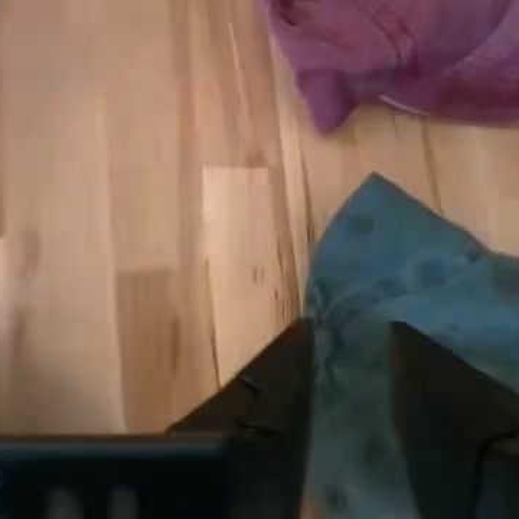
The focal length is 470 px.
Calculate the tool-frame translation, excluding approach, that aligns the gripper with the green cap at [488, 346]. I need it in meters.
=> Right by 0.068m; down by 0.053m.
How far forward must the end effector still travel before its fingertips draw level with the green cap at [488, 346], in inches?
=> Approximately 3.6in.
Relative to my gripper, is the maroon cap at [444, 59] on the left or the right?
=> Right.
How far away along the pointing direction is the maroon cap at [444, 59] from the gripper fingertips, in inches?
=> Approximately 7.5in.
